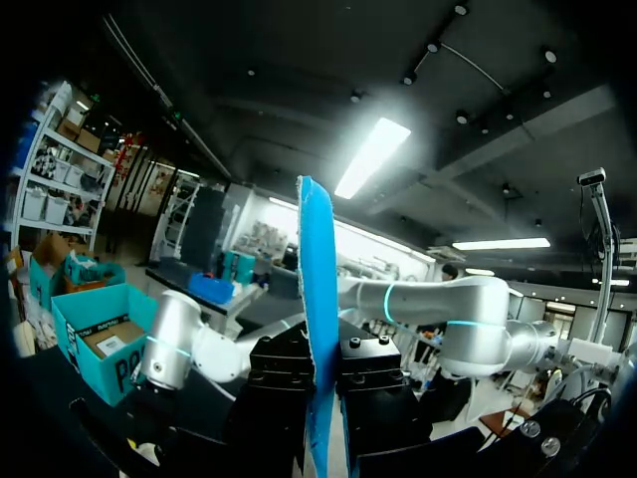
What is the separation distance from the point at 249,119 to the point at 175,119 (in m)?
1.416

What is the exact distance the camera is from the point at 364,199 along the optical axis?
3.961 metres

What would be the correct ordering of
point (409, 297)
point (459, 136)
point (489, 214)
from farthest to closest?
point (489, 214), point (459, 136), point (409, 297)

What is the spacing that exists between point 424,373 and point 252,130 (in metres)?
4.039

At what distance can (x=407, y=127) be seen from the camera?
4.685 feet

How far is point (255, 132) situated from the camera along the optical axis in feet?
9.583

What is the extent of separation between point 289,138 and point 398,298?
3042mm

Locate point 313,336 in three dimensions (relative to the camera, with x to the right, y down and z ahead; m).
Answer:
(-0.004, 0.035, 0.075)

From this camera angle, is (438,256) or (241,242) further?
(438,256)

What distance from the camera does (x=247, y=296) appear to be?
167.4 cm

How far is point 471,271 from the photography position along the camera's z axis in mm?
4406

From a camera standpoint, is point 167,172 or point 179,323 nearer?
point 179,323

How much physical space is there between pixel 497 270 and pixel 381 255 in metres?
3.402

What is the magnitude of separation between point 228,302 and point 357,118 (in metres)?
2.269

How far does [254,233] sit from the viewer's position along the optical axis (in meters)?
4.018

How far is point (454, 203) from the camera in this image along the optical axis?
2866mm

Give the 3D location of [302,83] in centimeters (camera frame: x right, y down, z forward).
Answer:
(-24.0, -175.2, 179.0)

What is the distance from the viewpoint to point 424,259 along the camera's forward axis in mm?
4443

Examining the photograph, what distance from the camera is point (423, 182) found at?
2.504m

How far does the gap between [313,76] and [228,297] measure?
2211 millimetres

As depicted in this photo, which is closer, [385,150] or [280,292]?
[385,150]

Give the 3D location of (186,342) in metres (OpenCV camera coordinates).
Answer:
(-0.253, 0.179, 0.295)

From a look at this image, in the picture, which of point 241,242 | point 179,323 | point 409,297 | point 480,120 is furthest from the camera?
point 241,242
